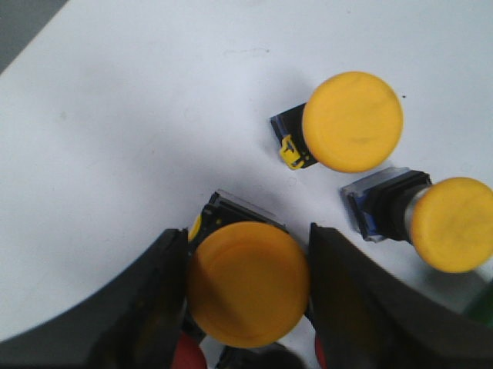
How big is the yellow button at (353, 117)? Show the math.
Real span ~ 3.7 cm
Endpoints: (353, 71), (353, 171)
Apparent span = 171 - 71 = 100 px
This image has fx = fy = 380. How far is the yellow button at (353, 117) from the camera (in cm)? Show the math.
Distance = focal length * real span / apparent span = 380 * 3.7 / 100 = 14.1 cm
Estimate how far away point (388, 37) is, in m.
0.21
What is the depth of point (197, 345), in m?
0.14
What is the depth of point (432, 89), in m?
0.22
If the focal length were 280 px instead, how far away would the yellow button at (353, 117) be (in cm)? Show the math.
Distance = focal length * real span / apparent span = 280 * 3.7 / 100 = 10.4 cm
